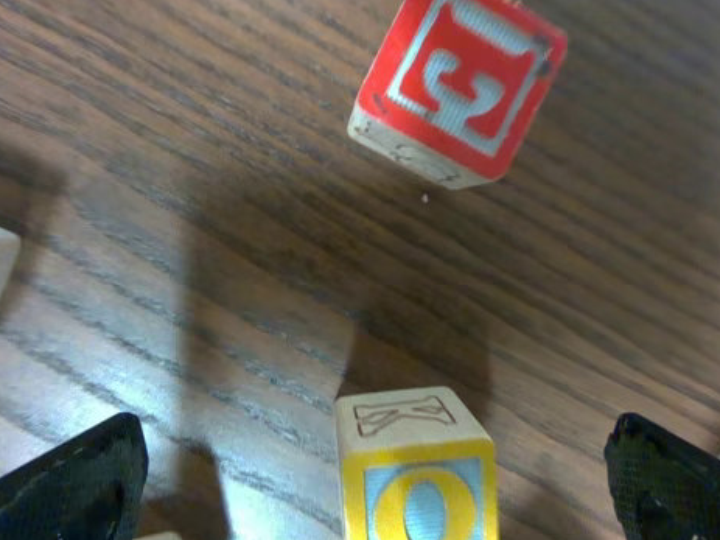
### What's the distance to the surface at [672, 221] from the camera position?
13 centimeters or so.

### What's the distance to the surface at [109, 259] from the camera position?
12 centimeters or so.

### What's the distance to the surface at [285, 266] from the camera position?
12 centimeters or so.

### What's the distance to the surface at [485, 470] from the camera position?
10 centimeters or so.

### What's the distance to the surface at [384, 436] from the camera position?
10 centimeters or so.

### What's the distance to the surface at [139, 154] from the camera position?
11 centimeters or so.

